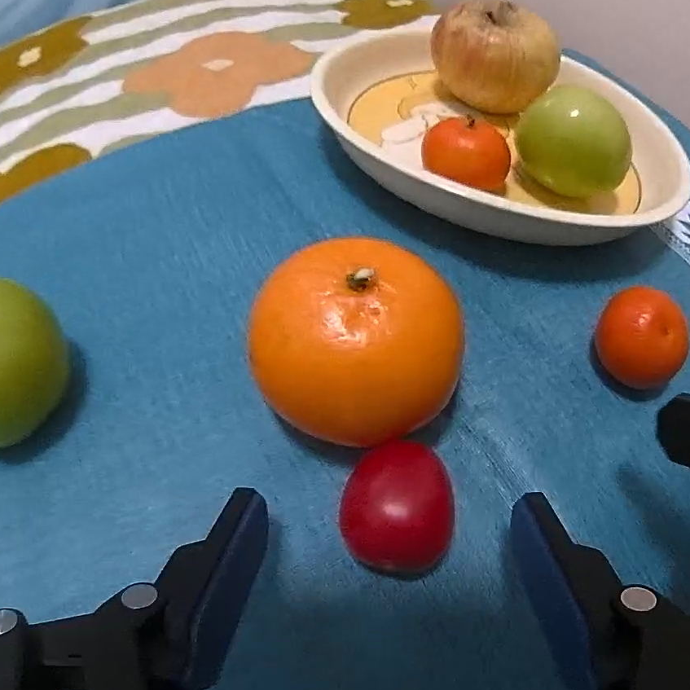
Q1. If the screen darkens row by row starting at the bottom, which of the small red tomato near (397, 507) or the small mandarin near (641, 336) goes dark first?
A1. The small red tomato

Q2. When handing tools across in bottom-to-top image order, which of the small red tomato near (397, 507) or the big orange near (356, 340) passes over last?
A2. The big orange

Q3. Should the operator aim the camera further right or left to push the small mandarin near (641, 336) out of the frame sooner?
A3. Left

